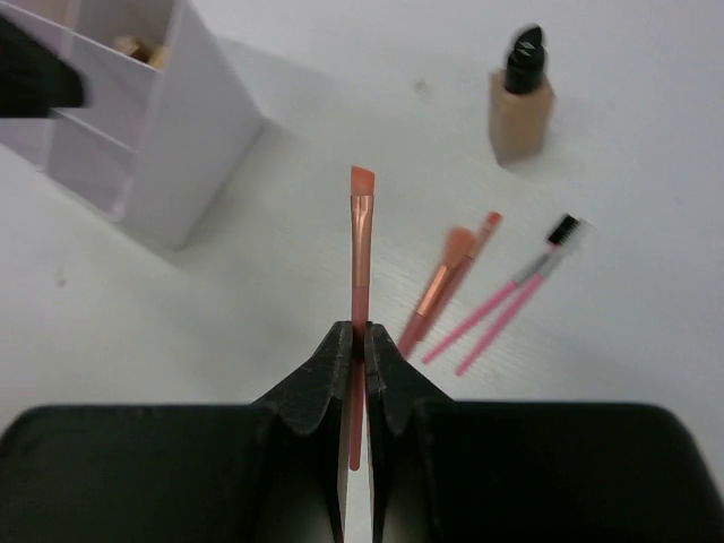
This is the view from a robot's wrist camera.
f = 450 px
Judging by eye, the spot at column 95, row 471 is 31 millimetres from the camera.
Judging by eye, the spot at column 128, row 170 is 387 millimetres from the camera.
Judging by eye, the spot at column 131, row 76 is 320 millimetres from the camera.
